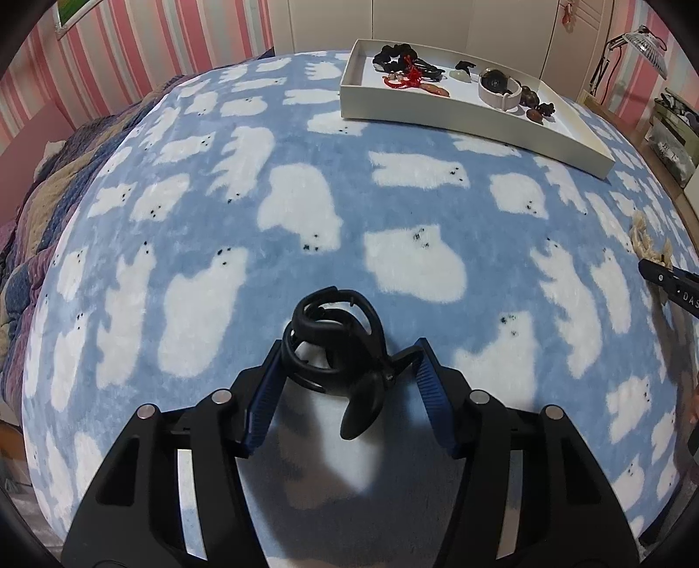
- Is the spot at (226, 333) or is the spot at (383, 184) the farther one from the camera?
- The spot at (383, 184).
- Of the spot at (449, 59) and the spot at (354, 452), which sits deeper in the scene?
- The spot at (449, 59).
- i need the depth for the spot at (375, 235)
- 156 mm.
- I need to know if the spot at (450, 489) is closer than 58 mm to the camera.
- No.
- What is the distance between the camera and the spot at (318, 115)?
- 223 mm.
